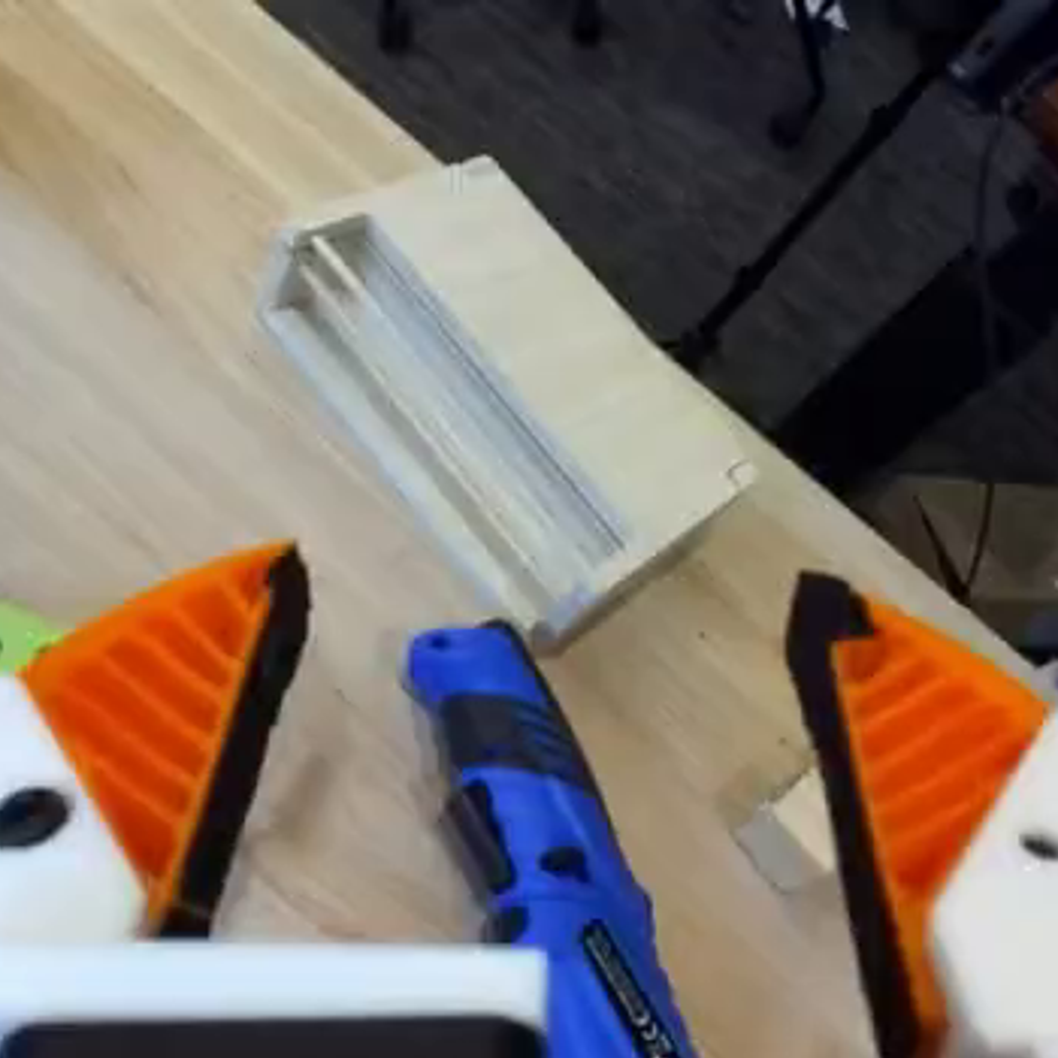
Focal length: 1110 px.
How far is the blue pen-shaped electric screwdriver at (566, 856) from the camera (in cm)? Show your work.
Real span ~ 4.6 cm
Opposite edges: (479, 888), (616, 839)
Apparent span = sqrt((616 - 479)**2 + (888 - 839)**2) = 145 px
Depth = focal length * real span / apparent span = 1110 * 4.6 / 145 = 35.2 cm
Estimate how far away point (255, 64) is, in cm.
52.4
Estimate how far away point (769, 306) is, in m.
2.072
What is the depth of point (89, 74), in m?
0.478
